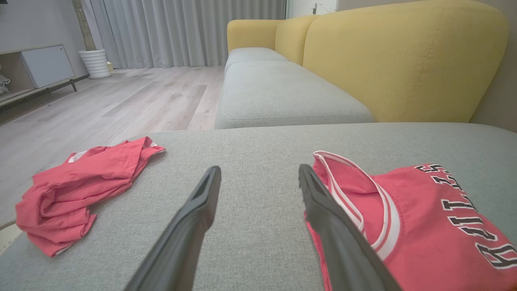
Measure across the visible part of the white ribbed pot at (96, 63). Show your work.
Physical size ≈ 27.6 cm
Endpoints: (86, 65), (107, 61)
Apparent size = sqrt((107 - 86)^2 + (65 - 61)^2) = 21 px
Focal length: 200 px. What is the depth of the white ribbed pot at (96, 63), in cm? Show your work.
Distance = focal length * physical size / apparent size = 200 * 27.6 / 21 = 262.9 cm
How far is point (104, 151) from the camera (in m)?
0.333
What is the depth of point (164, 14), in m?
3.063
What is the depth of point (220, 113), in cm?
70.1
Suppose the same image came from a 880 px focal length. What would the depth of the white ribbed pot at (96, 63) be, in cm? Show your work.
Distance = focal length * physical size / apparent size = 880 * 27.6 / 21 = 1156.6 cm
